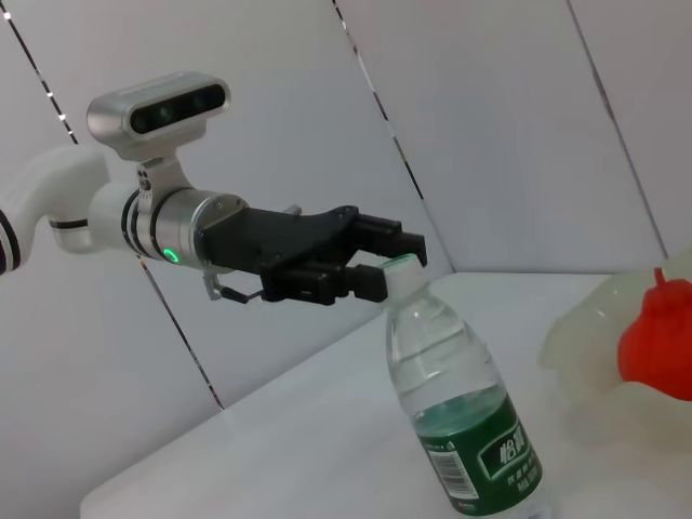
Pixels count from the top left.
camera to pixel x=395, y=252 distance pls
Round it. Reply in plain English. Looking through the camera, pixel x=395, y=252 is about 38 centimetres away.
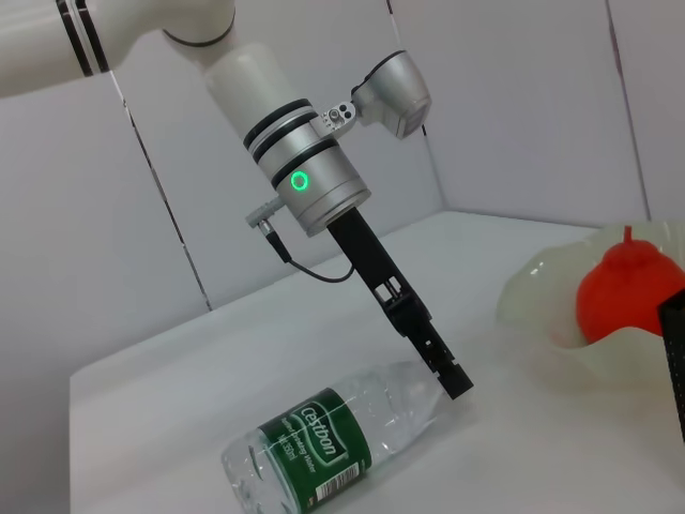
camera to pixel x=520, y=470 distance pls
Round it. Reply in plain English. Looking through the camera, pixel x=520, y=470 is about 39 centimetres away.
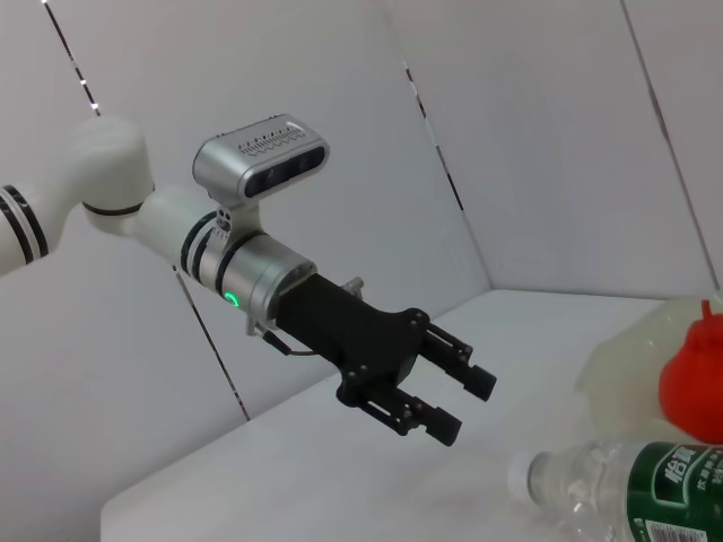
camera to pixel x=504, y=412 distance pls
Round it. Reply in plain English. Looking through the camera, pixel x=504, y=412 is about 62 centimetres away.
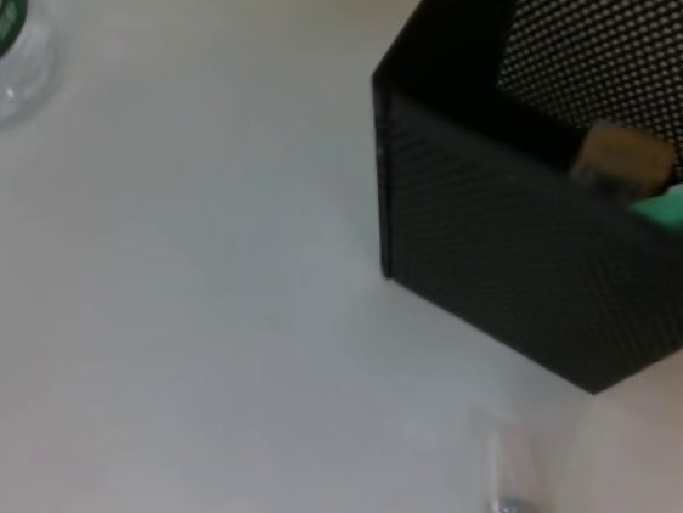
camera to pixel x=622, y=512 distance pls
Round it. Reply in plain English. Looking through the camera, pixel x=622, y=512 is about 20 centimetres away.
